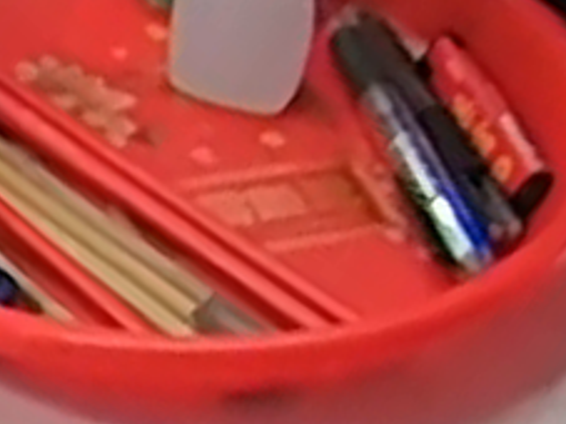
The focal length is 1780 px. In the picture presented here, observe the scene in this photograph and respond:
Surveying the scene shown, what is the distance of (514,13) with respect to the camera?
1.915 ft

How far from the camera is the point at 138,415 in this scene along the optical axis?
1.508 feet

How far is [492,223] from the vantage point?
525 millimetres

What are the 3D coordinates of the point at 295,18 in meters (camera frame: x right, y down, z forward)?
(0.004, -0.060, 0.555)

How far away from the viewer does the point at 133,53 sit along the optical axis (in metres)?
0.59

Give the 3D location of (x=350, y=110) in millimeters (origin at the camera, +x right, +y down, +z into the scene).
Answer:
(21, -32, 574)

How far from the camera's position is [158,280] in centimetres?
49.5

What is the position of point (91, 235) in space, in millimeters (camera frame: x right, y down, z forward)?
(-55, 7, 508)

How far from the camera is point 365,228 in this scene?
53.1cm

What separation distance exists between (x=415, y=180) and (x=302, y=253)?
0.05 meters

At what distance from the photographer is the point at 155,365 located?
1.501ft

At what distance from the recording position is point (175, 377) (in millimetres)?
458

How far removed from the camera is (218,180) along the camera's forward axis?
533mm

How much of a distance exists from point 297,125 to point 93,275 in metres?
0.10
